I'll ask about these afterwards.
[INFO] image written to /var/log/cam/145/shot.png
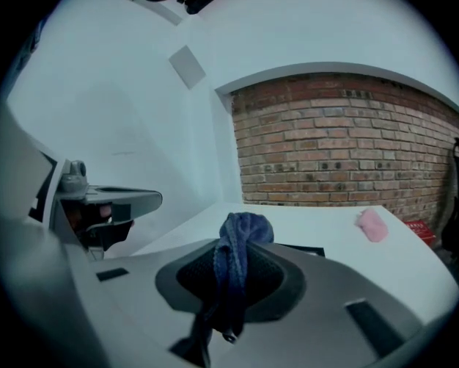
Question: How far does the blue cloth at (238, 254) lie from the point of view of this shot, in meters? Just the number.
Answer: 0.085

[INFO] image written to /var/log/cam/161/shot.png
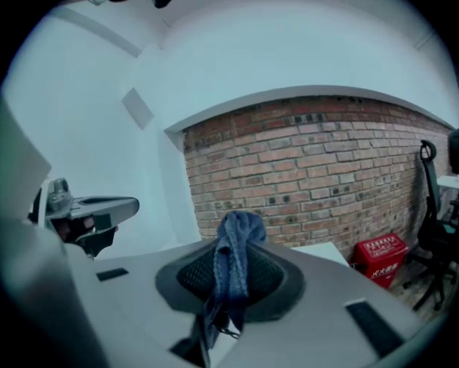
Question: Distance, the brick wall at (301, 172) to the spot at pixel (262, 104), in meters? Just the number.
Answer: 0.443

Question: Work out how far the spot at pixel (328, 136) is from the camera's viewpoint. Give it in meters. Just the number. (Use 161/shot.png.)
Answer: 0.450

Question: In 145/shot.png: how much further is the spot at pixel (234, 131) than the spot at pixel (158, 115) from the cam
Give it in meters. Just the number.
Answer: 0.274

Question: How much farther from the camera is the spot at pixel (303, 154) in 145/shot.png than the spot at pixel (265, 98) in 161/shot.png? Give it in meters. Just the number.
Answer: 0.074

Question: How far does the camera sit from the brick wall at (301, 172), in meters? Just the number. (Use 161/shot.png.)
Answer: 0.517

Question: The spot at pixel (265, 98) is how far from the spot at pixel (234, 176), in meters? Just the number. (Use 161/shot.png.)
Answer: 0.447

